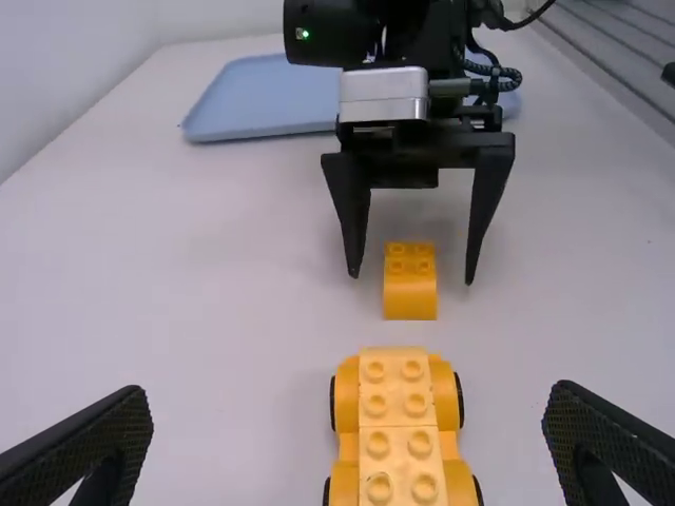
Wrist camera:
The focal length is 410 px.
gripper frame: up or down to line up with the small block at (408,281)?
Move the gripper down.
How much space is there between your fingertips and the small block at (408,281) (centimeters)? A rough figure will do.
Something like 16 centimeters.
